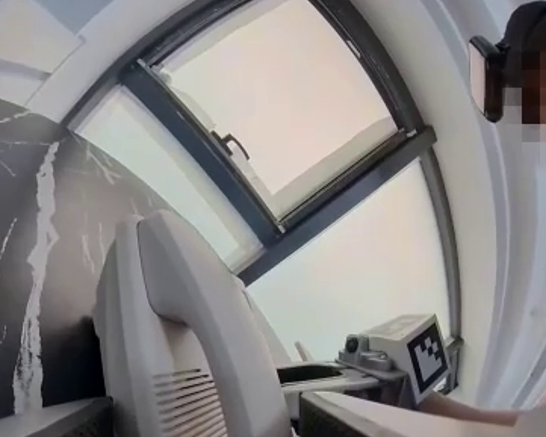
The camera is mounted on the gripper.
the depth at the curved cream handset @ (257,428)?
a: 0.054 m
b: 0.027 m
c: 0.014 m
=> a
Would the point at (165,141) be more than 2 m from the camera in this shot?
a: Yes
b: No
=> b
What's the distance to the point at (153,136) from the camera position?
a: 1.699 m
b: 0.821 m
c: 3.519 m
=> b
